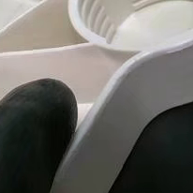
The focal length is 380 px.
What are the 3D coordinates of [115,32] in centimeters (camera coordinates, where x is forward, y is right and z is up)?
(13.4, 0.7, 2.3)

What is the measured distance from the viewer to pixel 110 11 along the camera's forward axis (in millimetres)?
133

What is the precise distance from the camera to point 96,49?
109 millimetres

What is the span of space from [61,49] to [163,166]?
0.05 metres

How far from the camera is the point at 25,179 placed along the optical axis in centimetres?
6.8

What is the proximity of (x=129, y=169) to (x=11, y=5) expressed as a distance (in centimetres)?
10.1

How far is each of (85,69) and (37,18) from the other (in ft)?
0.10

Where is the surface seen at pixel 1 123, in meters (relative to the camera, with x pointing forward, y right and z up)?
(0.072, -0.017, -0.005)

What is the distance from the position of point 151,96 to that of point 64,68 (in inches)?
1.19

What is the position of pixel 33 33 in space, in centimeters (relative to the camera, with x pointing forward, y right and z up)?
(13.5, -2.2, 2.2)

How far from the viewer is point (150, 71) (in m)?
0.10

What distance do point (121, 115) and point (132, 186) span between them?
0.067 ft

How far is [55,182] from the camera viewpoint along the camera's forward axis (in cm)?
9.1

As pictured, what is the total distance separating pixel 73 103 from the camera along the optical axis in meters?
0.10

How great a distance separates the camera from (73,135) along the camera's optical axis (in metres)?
0.10

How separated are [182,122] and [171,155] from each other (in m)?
0.01

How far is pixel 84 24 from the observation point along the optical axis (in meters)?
0.12

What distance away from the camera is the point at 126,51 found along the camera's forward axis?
0.333ft
